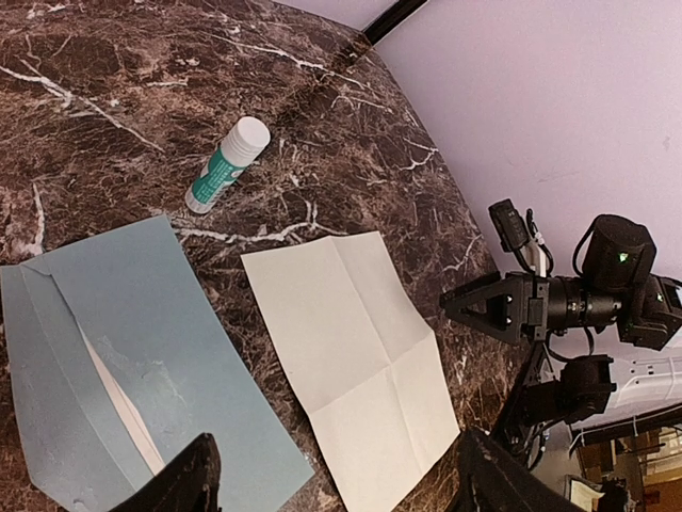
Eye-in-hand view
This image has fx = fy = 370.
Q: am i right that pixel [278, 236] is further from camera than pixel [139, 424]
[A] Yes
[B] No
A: [A] Yes
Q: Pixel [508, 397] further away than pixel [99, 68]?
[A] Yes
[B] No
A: [A] Yes
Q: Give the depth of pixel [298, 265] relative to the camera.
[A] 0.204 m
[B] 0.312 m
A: [B] 0.312 m
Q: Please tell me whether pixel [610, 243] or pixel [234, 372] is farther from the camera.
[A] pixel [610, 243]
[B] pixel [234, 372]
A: [A] pixel [610, 243]
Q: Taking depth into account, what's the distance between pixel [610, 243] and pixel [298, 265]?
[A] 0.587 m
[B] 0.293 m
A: [B] 0.293 m
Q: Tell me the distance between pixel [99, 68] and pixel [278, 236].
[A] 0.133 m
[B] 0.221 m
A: [B] 0.221 m
